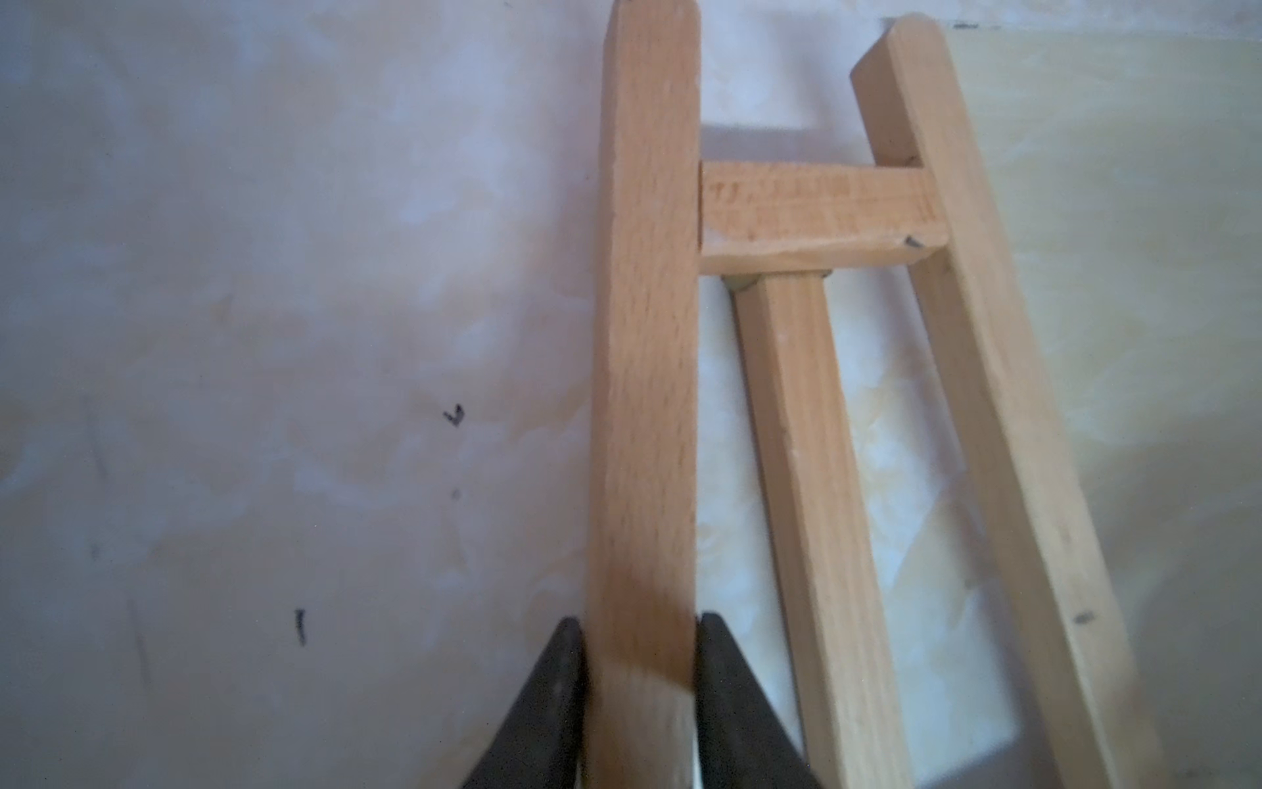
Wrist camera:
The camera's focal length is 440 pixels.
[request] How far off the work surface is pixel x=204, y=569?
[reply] approximately 0.0 inches
